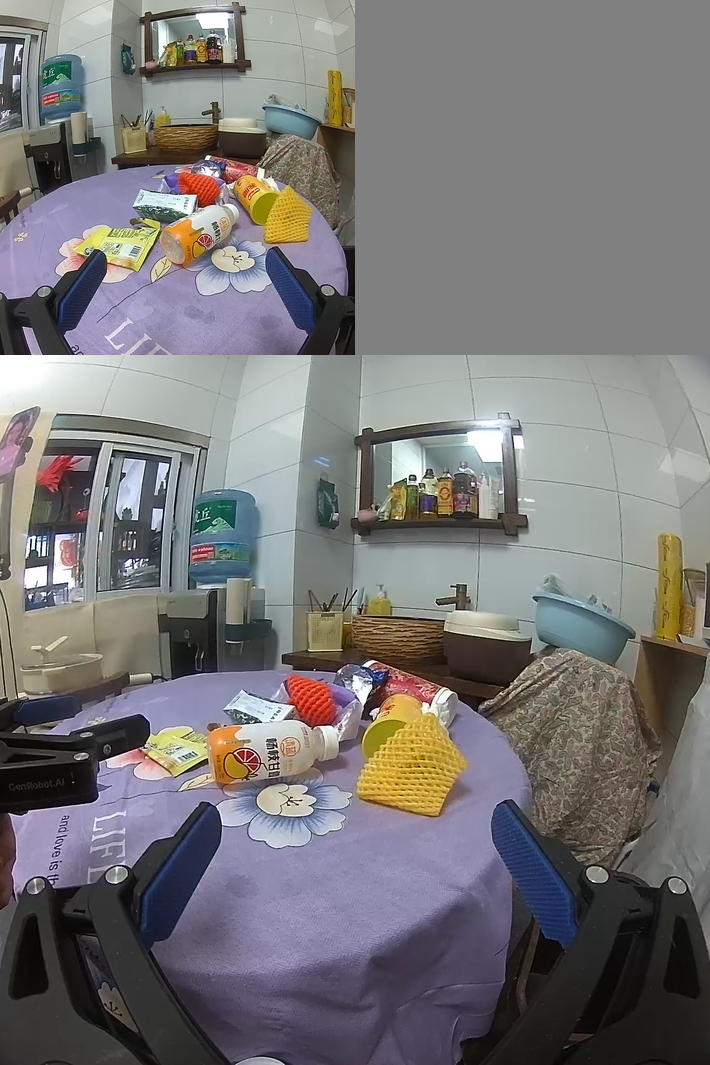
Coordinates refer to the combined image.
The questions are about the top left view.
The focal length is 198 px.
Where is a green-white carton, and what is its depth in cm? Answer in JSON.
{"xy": [165, 204], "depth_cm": 36.0}
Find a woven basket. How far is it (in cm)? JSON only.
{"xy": [186, 135], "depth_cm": 95.0}
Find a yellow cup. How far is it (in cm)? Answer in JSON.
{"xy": [253, 198], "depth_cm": 35.0}
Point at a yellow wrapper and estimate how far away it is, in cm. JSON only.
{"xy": [118, 243], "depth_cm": 31.0}
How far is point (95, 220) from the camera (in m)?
0.390
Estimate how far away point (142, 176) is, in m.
0.605
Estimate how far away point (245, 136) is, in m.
0.829
